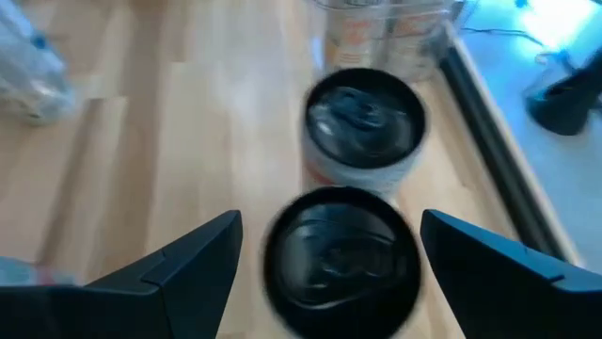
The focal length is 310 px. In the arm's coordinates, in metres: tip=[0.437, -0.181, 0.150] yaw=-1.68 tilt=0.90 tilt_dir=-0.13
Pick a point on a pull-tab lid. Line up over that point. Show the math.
Pull-tab lid: pixel (341, 264)
Where the gripper would land: (337, 223)
Error right in the image ≈ 0.001 m
Error up in the image ≈ -0.015 m
Image right, in the arm's axes = (cos(yaw), sin(yaw)) = (cos(-1.68), sin(-1.68)) = (-0.109, -0.994)
Image up, in the arm's axes = (-sin(yaw), cos(yaw)) = (0.994, -0.109)
Move = error right * image right + error up * image up = 0.001 * (-0.109, -0.994) + (-0.015) * (0.994, -0.109) = (-0.015, 0.001) m
Goal = tip + move = (0.437, -0.181) + (-0.015, 0.001) = (0.422, -0.180) m
Distance to move = sqrt((-0.015)^2 + 0.001^2) = 0.015 m
Already lined up (within 0.02 m)? 0.015 < 0.02, so yes
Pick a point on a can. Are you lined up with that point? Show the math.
Can: pixel (364, 132)
Where the gripper would land: (337, 223)
Error right in the image ≈ 0.013 m
Error up in the image ≈ 0.041 m
Image right, in the arm's axes = (cos(yaw), sin(yaw)) = (cos(-1.68), sin(-1.68)) = (-0.109, -0.994)
Image up, in the arm's axes = (-sin(yaw), cos(yaw)) = (0.994, -0.109)
Move = error right * image right + error up * image up = 0.013 * (-0.109, -0.994) + 0.041 * (0.994, -0.109) = (0.039, -0.017) m
Goal = tip + move = (0.437, -0.181) + (0.039, -0.017) = (0.476, -0.198) m
Distance to move = sqrt(0.039^2 + (-0.017)^2) = 0.043 m
Lined up (within 0.02 m)? 0.043 >= 0.02, so no
